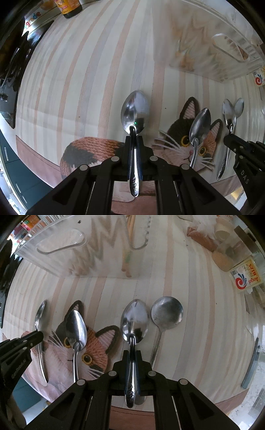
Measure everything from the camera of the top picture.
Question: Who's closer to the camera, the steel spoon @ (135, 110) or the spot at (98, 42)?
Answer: steel spoon @ (135, 110)

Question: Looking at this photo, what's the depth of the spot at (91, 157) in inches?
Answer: 4.8

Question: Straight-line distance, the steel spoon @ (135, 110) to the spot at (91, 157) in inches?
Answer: 3.5

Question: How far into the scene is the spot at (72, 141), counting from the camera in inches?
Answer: 4.9

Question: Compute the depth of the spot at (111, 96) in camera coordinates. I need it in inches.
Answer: 5.1

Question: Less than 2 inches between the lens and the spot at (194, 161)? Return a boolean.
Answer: false

